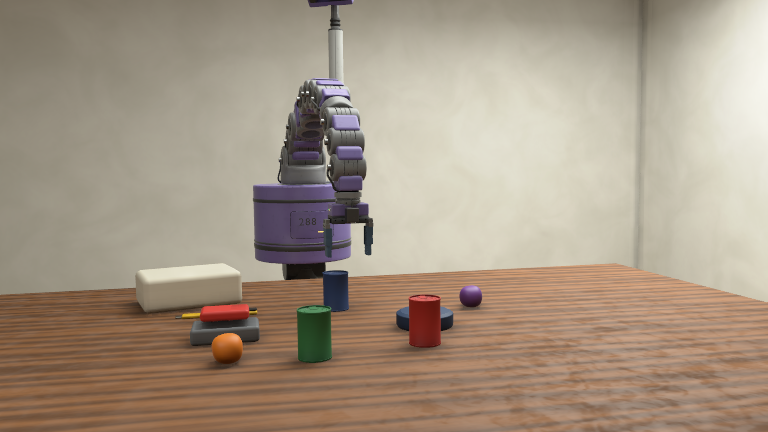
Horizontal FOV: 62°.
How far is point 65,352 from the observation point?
126.6cm

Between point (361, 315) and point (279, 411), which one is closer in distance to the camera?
point (279, 411)

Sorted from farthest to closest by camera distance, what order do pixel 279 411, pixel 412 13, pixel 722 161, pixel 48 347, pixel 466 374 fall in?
pixel 412 13 > pixel 722 161 > pixel 48 347 > pixel 466 374 > pixel 279 411

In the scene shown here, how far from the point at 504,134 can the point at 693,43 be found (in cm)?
123.5

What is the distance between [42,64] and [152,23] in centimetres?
63.9

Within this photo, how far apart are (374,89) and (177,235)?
4.870 feet

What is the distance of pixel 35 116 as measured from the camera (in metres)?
3.539

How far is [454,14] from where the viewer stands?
4013 millimetres

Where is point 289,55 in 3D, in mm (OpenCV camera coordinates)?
(-569, -966, 3812)

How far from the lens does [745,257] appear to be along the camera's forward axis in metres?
3.474

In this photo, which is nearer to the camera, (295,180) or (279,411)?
(279,411)

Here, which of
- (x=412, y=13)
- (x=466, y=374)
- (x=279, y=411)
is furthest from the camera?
(x=412, y=13)

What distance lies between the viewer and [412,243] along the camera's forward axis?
4.067 m

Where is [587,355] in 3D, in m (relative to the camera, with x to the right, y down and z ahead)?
(0.386, 0.265, 1.202)

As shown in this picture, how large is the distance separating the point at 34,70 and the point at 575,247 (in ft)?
11.475

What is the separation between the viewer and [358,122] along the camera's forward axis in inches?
63.40

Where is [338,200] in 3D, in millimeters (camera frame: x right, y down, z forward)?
(-114, -39, 1584)

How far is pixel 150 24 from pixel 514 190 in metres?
2.455

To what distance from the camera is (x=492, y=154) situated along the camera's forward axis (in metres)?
4.139

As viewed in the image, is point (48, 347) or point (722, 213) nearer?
point (48, 347)

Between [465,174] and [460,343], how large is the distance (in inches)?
113.72

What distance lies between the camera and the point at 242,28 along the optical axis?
3742 mm

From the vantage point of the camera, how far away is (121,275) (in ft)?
12.138
